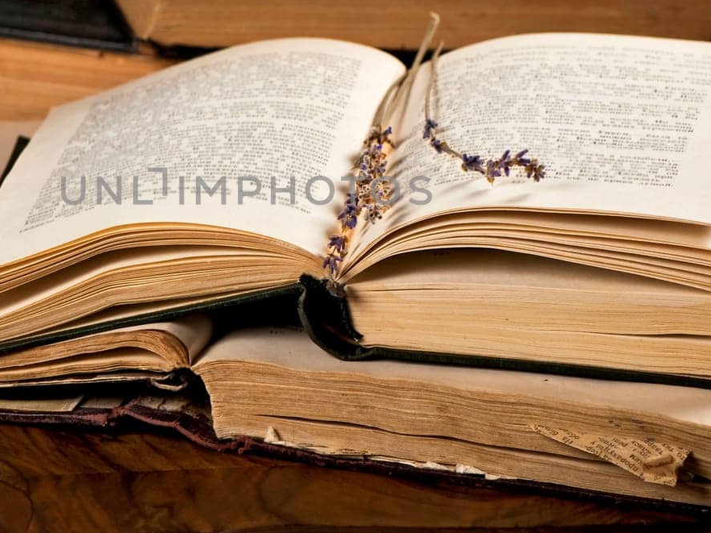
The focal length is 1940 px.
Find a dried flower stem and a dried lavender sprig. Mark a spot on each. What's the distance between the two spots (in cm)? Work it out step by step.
Dried flower stem: pixel (380, 146), depth ~ 60.9 cm
Dried lavender sprig: pixel (363, 193), depth ~ 58.4 cm
Difference across the image ~ 1.7 cm
Depth difference = 60.9 - 58.4 = 2.5 cm
Straight-line distance = sqrt(difference across the image**2 + depth difference**2) = sqrt(1.7**2 + 2.5**2) = 3.0 cm
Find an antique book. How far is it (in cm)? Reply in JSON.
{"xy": [392, 201], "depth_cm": 58.2}
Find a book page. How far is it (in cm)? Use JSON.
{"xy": [195, 151], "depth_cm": 61.0}
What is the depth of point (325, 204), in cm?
58.7
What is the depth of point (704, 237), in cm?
54.0
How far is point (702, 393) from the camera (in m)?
0.552
